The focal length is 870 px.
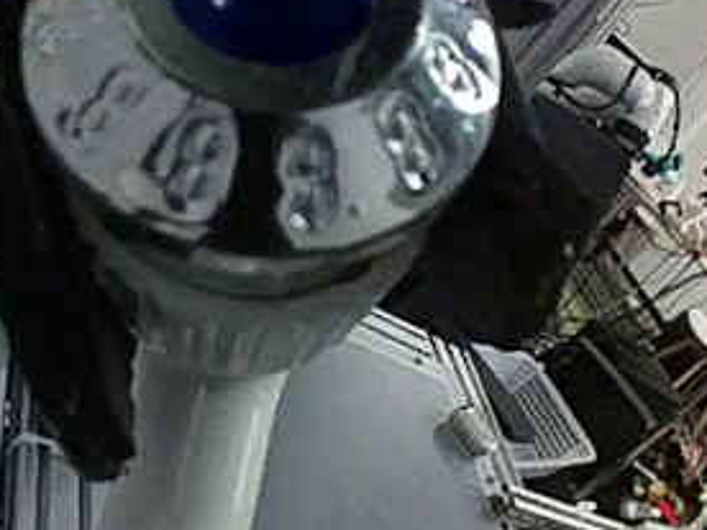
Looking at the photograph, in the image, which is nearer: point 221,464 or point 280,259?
point 280,259

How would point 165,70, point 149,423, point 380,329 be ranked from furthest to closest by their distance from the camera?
point 380,329
point 149,423
point 165,70

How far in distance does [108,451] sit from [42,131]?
1.07 inches

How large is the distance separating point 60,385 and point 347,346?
86.1 centimetres

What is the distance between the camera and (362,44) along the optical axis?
0.217 feet

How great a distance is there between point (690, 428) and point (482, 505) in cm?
328.7

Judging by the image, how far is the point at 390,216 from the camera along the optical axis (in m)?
0.067

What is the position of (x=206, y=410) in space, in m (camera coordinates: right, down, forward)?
(-0.016, 0.016, 0.096)

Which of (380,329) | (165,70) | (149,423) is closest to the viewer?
(165,70)

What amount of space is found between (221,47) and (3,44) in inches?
0.85

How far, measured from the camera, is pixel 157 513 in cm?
9.3

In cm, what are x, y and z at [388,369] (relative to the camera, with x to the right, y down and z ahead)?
(3.9, 11.4, 95.2)

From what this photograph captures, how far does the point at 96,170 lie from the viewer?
62 mm

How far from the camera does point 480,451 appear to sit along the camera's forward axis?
36.68 inches

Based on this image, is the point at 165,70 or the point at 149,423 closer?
the point at 165,70

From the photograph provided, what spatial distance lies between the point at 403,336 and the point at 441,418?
0.125 metres

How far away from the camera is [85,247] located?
71 millimetres

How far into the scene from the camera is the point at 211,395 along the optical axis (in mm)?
96

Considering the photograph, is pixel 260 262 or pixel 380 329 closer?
pixel 260 262

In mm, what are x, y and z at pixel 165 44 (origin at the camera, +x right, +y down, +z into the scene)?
(-14, -17, 63)

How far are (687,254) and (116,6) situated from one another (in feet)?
9.501

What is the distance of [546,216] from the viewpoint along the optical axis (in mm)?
75

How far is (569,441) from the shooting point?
1.589 m
